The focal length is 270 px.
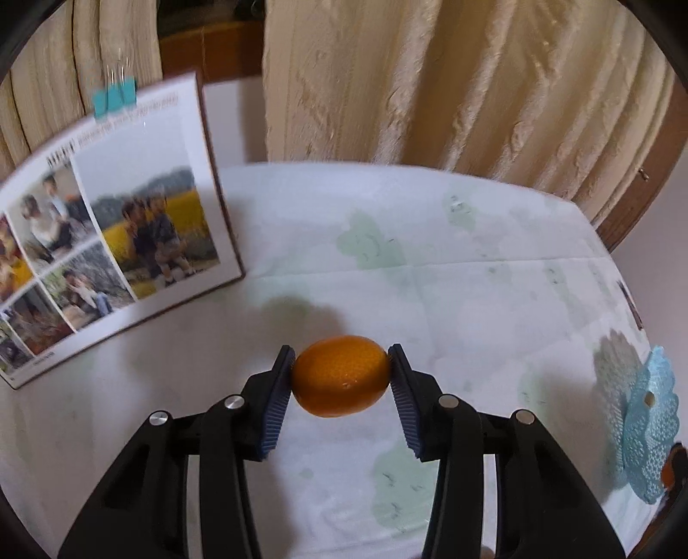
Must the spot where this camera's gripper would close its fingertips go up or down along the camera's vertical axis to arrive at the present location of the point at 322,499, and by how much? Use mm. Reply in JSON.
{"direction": "down", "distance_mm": 87}

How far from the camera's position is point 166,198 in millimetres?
122

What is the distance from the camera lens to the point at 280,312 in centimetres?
17.4

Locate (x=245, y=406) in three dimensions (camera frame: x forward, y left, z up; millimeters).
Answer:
(71, 29, -38)

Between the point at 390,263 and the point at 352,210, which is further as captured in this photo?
the point at 352,210

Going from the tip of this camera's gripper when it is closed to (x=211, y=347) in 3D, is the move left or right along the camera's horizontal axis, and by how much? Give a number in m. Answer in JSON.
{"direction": "left", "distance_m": 0.084}

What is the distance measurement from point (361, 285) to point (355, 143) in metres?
0.34

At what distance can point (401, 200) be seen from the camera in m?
0.24

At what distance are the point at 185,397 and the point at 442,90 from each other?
554 millimetres

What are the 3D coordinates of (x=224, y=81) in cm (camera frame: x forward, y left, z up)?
(33.6, 21.2, 36.5)

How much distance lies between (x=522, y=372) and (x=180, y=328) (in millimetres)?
260

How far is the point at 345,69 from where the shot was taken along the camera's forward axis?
1.044 ft

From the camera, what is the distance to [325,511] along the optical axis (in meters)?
0.11

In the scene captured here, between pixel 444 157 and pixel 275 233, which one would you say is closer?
pixel 275 233

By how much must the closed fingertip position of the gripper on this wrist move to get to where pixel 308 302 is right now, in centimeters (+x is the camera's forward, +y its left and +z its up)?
(5.0, 2.3, 2.2)

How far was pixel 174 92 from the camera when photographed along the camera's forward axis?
0.09 metres

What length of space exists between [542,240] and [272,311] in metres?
0.33

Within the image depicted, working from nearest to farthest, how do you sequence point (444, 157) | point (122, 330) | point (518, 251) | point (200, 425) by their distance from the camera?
point (200, 425) < point (122, 330) < point (518, 251) < point (444, 157)

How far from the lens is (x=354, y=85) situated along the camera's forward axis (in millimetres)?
336

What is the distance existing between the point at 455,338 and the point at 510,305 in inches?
2.92

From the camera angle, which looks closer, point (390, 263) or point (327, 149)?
point (390, 263)

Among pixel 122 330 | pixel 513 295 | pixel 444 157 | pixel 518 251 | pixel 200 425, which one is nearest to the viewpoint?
pixel 200 425

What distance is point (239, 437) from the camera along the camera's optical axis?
0.201 ft

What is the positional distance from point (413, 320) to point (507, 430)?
124 mm

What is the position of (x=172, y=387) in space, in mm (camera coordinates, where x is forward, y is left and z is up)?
(134, 108, -66)

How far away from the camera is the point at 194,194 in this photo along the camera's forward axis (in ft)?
0.43

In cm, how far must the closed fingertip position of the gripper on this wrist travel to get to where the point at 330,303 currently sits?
5.6
